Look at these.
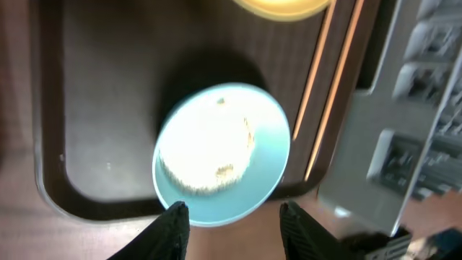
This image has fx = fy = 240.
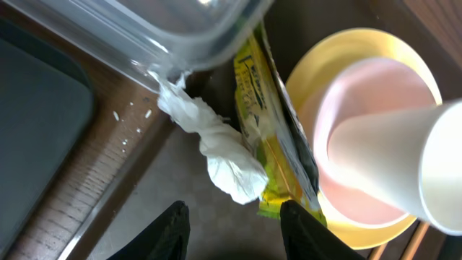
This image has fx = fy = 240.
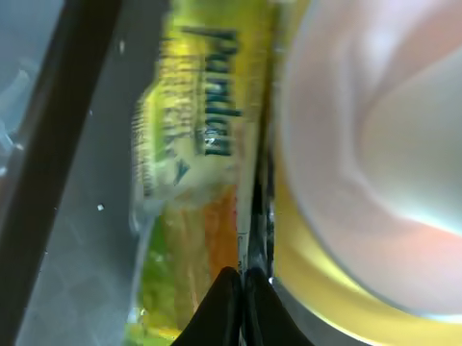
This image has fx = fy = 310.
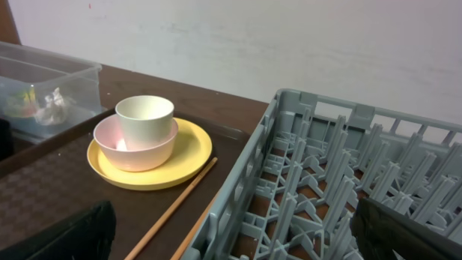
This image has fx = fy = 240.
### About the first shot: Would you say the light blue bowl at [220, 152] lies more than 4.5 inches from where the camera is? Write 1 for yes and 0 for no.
1

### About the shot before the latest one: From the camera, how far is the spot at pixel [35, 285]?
4.8 inches

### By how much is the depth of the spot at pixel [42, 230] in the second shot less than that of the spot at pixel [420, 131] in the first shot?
3.0 inches

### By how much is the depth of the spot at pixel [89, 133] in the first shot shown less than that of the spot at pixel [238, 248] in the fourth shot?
3.2 inches

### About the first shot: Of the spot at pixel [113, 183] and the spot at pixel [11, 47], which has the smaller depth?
the spot at pixel [11, 47]

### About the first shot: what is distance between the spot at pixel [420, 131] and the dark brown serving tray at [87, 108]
11.7 inches

